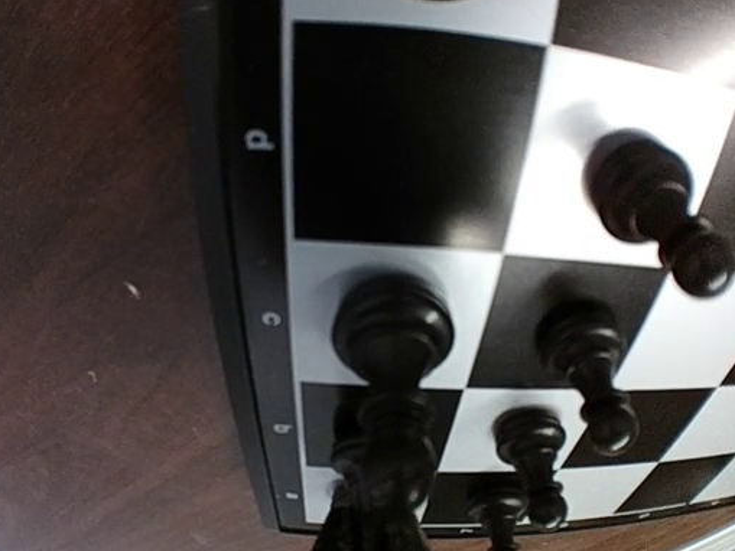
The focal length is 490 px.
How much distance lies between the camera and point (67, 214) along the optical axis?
8.8 cm

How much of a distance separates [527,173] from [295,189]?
0.106ft

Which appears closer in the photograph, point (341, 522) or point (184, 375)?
point (341, 522)

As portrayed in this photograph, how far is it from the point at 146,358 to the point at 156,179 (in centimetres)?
5.1

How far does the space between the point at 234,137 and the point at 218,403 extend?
8.2cm

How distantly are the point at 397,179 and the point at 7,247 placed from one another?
0.09m

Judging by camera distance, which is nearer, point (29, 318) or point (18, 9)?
point (18, 9)

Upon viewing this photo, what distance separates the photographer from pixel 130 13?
6.5cm

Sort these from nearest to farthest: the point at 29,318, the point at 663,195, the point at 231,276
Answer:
the point at 663,195 → the point at 231,276 → the point at 29,318

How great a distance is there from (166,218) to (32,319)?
5.7 cm

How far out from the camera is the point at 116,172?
82 mm

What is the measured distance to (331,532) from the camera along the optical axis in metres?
0.08

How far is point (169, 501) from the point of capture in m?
0.16

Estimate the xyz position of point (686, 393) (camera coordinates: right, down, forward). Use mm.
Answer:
(73, 27, 92)

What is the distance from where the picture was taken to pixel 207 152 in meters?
0.06

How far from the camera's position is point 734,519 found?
0.612 feet

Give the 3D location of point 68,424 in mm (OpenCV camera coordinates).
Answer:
(-98, 49, 135)

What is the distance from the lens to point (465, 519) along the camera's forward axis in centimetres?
12.7

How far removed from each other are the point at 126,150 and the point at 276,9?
45mm

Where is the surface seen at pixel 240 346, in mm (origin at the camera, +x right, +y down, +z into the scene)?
(-23, 13, 86)

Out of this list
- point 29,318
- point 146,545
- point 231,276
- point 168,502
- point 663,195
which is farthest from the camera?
point 146,545

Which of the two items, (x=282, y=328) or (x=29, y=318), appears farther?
(x=29, y=318)

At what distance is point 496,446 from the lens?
9.9 cm
